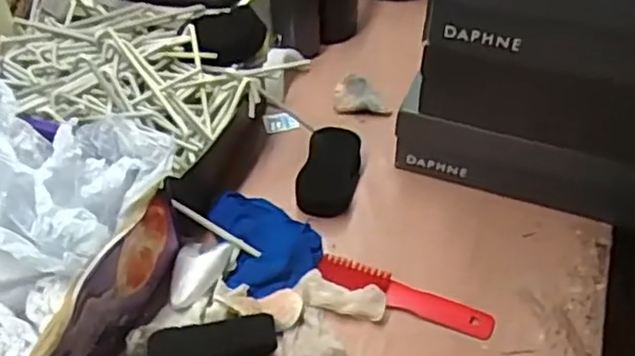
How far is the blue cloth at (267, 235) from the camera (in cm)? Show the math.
Edges: (210, 212), (322, 256)
Real size ≈ 13.8 cm
Apparent size = √((322 − 210)² + (256 − 212)²) = 120 px
Focal length ≈ 680 px
Depth = focal length × real size / apparent size = 680 × 13.8 / 120 = 78.2 cm
